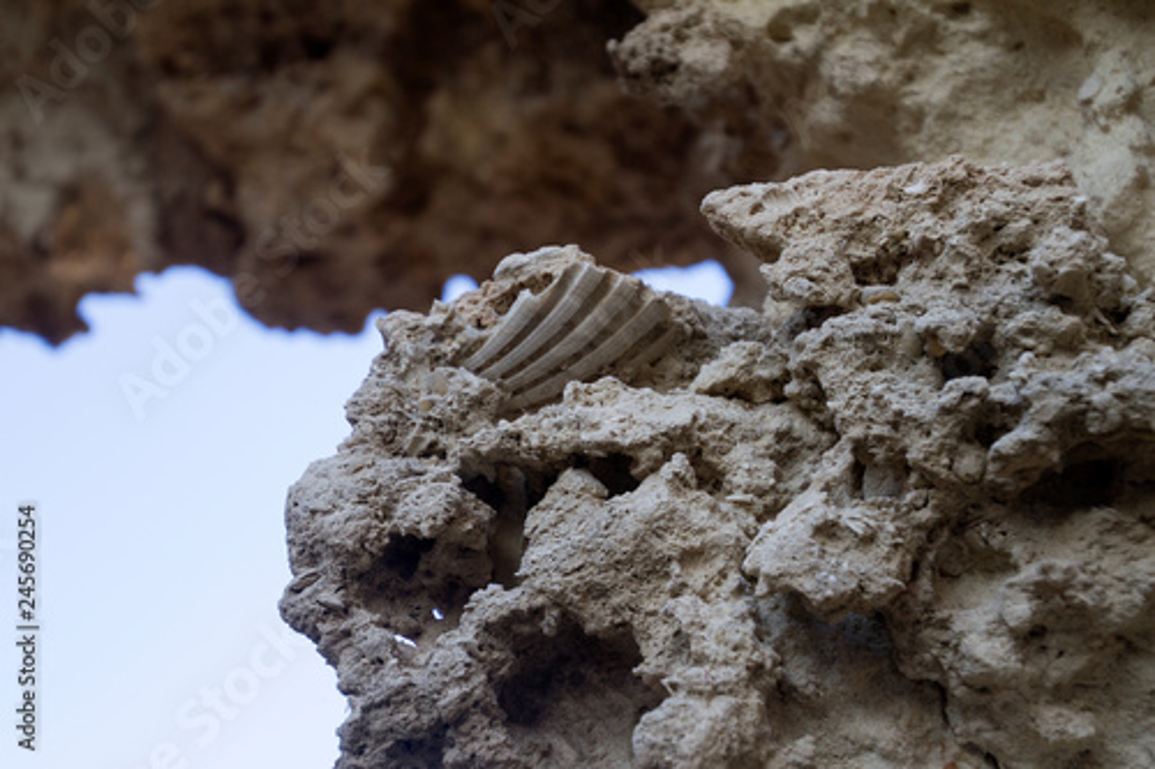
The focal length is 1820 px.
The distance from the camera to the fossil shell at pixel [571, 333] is 45 centimeters.
